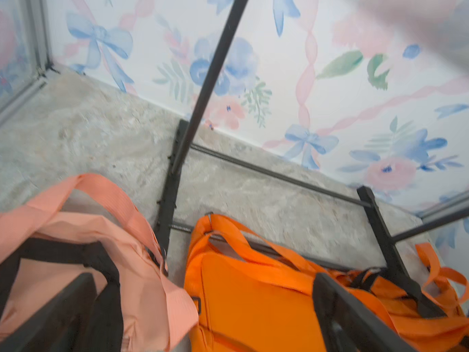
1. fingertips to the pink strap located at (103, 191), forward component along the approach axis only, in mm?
About 243 millimeters, forward only.
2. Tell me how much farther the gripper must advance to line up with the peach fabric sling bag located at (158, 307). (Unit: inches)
4.3 inches ahead.
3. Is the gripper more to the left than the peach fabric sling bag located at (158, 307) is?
nope
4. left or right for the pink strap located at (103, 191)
Left, as far as I can tell.
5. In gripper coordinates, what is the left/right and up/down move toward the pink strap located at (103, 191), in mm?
You'd move 164 millimeters left and 134 millimeters down.
